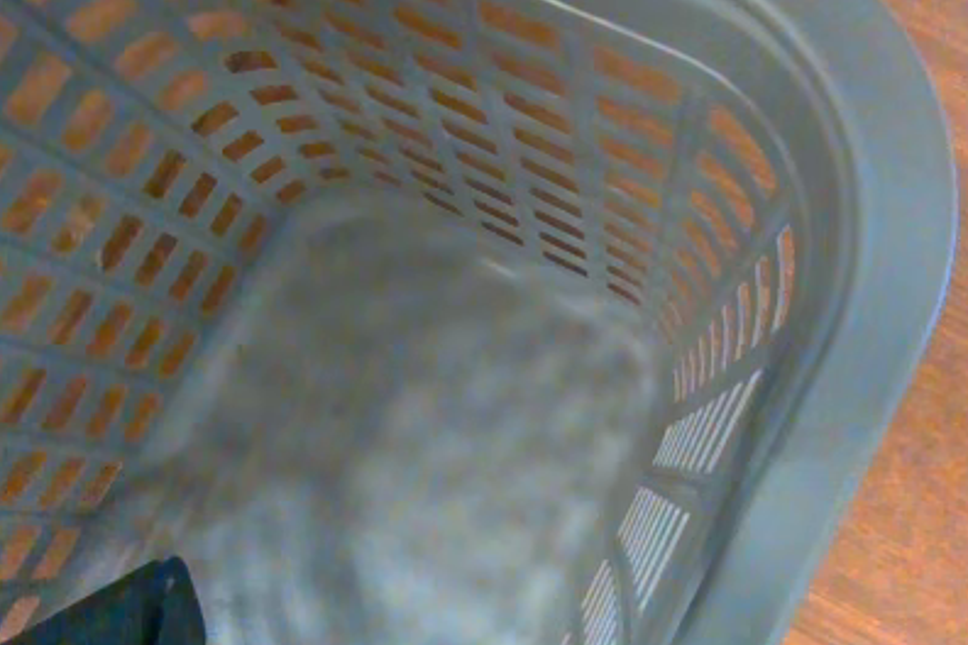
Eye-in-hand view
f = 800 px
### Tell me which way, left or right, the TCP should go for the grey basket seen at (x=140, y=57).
For the grey basket seen at (x=140, y=57), it's left.

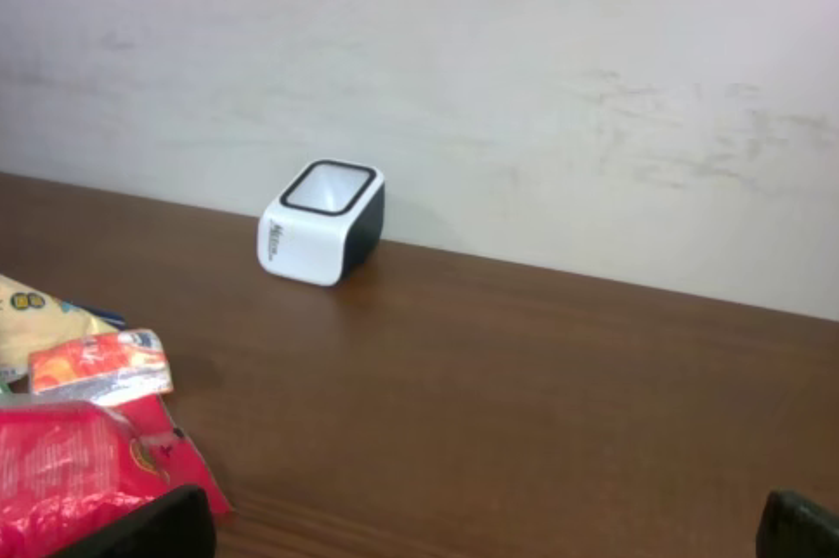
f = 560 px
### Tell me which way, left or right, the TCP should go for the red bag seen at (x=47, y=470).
For the red bag seen at (x=47, y=470), it's left.

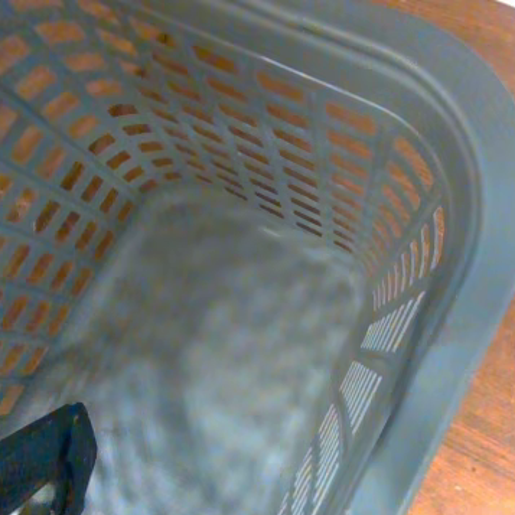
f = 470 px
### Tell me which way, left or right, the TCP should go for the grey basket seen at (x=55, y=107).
For the grey basket seen at (x=55, y=107), it's left.

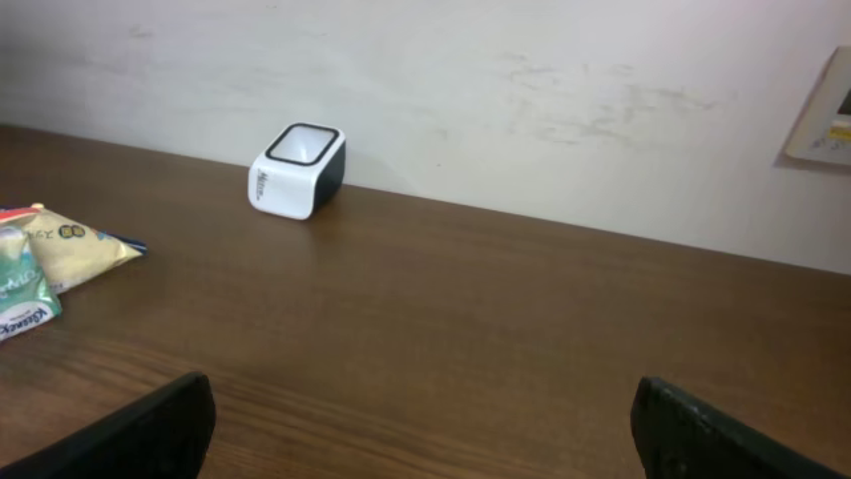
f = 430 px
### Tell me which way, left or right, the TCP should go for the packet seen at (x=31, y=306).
For the packet seen at (x=31, y=306), it's left.

